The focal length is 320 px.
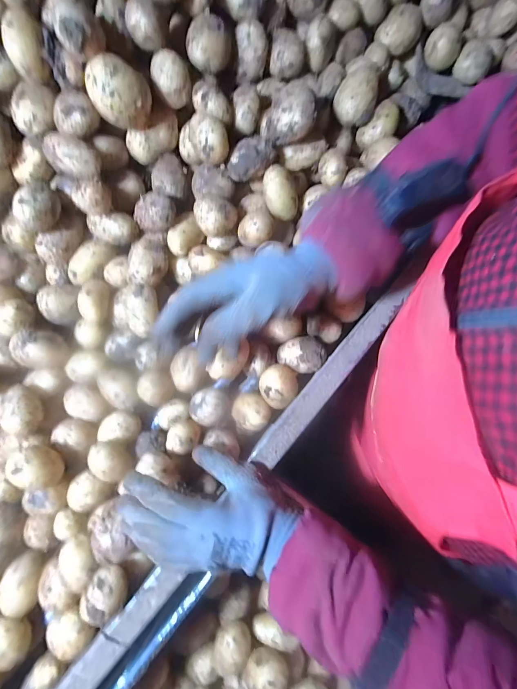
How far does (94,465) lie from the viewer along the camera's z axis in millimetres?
343

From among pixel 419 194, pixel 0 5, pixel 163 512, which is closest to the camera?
pixel 419 194

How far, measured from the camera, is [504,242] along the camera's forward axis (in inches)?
6.70

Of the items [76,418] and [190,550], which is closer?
[190,550]

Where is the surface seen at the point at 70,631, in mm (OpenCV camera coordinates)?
(-191, 292, 327)

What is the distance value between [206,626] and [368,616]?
31.4 centimetres

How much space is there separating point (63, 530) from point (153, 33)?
0.540m

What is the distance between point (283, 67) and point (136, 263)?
1.048 ft

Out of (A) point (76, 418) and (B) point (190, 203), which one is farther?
(B) point (190, 203)

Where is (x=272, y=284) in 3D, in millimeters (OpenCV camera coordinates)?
(12, -51, 274)

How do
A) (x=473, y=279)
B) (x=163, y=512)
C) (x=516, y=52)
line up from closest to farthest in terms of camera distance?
(x=473, y=279) → (x=163, y=512) → (x=516, y=52)

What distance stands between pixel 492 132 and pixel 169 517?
16.52 inches

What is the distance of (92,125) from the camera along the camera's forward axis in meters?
0.362

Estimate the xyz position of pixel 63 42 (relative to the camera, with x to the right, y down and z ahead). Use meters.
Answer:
(-0.192, -0.298, 0.317)

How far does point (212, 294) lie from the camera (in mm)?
288

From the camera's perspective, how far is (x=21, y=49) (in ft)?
1.072

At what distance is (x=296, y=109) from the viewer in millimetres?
361

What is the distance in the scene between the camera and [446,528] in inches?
7.60

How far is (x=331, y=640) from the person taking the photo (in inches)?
9.80

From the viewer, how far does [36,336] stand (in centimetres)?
36.5

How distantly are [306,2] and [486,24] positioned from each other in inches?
12.21

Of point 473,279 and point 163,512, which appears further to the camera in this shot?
point 163,512

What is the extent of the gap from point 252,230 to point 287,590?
0.364 meters
